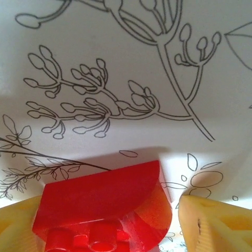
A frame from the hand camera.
> Break down the path from the hand to the red brick at column 102, row 197 into its three gripper-frame parts. A rough figure will do.
Left: 0.01m; up: 0.02m; back: 0.01m.
